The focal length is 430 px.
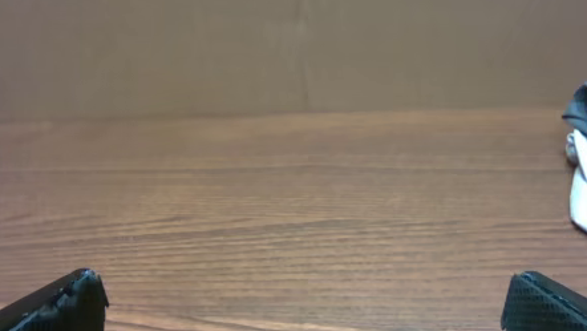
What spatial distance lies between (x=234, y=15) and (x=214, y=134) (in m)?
0.168

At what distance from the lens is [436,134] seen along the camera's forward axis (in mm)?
536

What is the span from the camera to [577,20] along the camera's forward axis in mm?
509

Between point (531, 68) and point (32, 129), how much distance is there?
0.761 meters

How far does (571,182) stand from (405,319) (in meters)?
0.241

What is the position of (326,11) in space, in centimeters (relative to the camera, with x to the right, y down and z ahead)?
(4.3, -20.3, 55.4)

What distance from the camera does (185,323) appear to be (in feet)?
1.086

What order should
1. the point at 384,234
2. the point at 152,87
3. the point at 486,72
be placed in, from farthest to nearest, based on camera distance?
the point at 152,87
the point at 486,72
the point at 384,234

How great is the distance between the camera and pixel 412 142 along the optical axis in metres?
0.523

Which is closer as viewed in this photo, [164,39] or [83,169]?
[83,169]

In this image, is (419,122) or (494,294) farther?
(419,122)

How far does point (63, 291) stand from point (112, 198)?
1.452 feet

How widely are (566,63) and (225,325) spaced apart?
0.521 meters

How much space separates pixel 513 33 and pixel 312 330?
17.59 inches

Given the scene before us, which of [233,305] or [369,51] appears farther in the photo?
[369,51]

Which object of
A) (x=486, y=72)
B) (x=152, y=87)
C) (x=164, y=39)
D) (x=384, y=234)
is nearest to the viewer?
(x=384, y=234)

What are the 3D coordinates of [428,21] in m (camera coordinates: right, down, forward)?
(0.174, -0.185, 0.540)

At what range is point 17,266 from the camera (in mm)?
410

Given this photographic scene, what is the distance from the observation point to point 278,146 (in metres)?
0.557

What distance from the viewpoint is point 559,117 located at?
1.758 feet

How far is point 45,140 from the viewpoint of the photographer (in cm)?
66.4

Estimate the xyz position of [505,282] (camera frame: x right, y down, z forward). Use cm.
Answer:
(15.9, 8.8, 32.5)

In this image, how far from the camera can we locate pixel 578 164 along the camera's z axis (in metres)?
0.399
